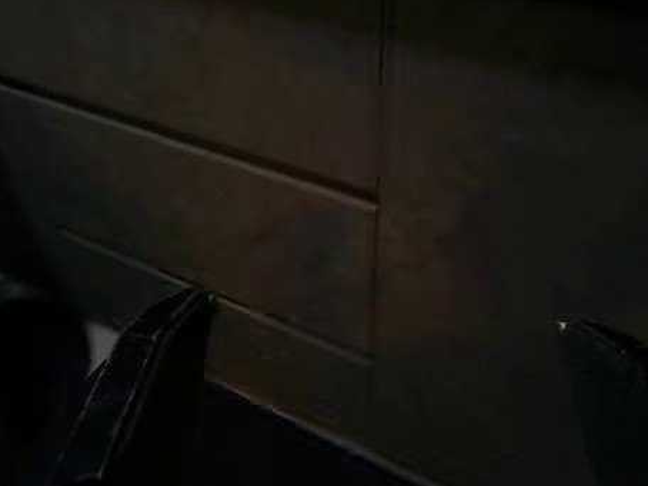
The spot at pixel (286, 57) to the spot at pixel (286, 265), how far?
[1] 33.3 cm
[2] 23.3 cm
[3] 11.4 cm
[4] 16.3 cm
[2]
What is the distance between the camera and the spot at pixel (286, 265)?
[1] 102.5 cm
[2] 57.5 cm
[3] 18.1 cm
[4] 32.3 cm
[2]
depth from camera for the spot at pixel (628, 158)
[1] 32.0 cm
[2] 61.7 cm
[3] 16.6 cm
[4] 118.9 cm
[1]
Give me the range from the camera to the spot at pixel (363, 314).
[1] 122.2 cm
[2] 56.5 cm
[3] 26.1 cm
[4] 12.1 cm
[2]
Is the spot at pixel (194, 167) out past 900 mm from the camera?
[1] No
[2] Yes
[1]
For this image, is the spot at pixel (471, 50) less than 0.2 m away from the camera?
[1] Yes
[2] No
[2]
